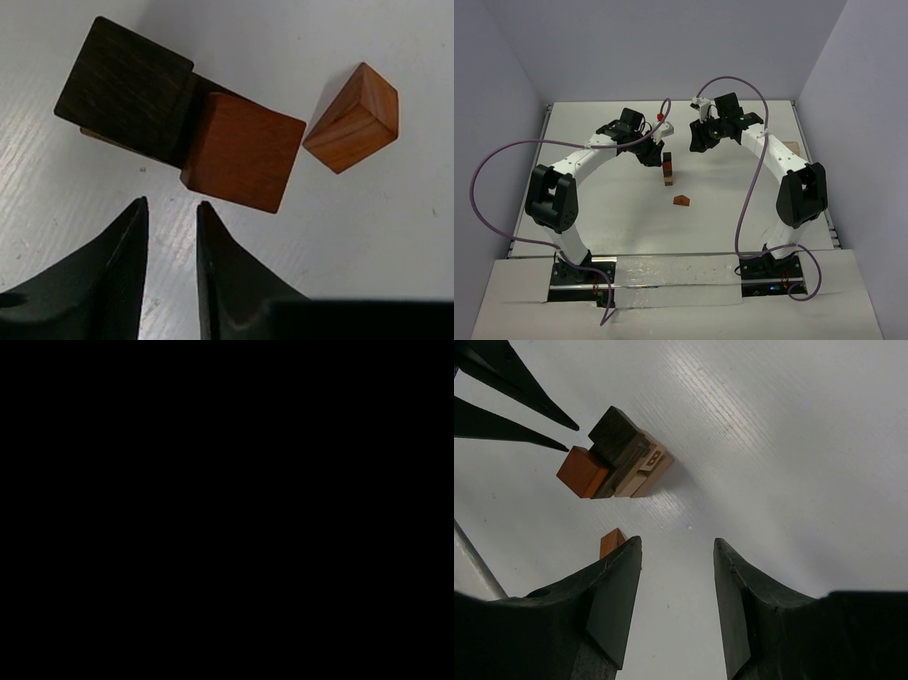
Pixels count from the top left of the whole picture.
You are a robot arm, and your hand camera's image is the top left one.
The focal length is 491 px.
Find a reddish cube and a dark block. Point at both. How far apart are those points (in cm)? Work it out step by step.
Reddish cube: at (241, 152), depth: about 14.4 cm
Dark block: at (129, 89), depth: about 13.5 cm
Gap across the image: about 3.6 cm
Depth gap = 14.4 - 13.5 = 0.9 cm
Distance = sqrt(gap across the image^2 + depth gap^2) = sqrt(3.6^2 + 0.9^2) = 3.7 cm
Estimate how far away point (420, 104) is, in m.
0.28
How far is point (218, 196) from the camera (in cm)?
14.5
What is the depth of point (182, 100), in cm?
14.2
